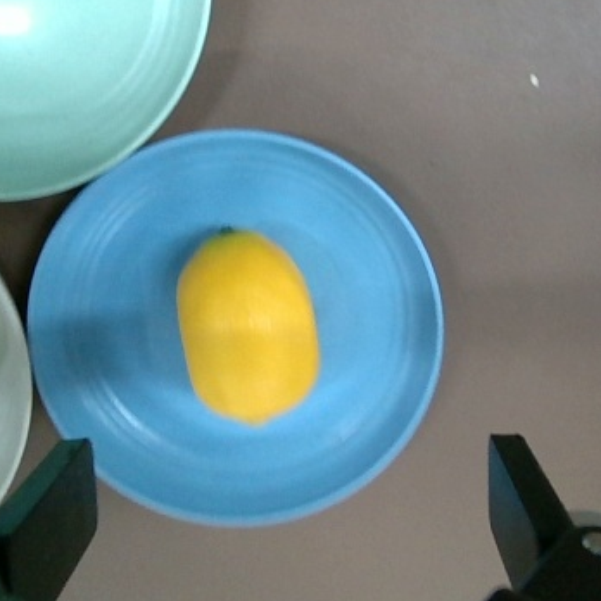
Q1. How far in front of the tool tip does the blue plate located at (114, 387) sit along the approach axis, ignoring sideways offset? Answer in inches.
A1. Approx. 6.6 inches.

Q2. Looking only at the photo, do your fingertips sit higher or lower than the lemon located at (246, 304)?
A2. Lower.

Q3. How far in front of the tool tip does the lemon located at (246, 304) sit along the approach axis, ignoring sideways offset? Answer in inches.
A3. Approx. 4.7 inches.

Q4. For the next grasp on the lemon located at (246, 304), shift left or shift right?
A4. Left.

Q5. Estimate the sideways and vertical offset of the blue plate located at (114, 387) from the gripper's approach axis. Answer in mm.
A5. Left 99 millimeters, then down 52 millimeters.

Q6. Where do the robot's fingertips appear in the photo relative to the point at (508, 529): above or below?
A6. Above.

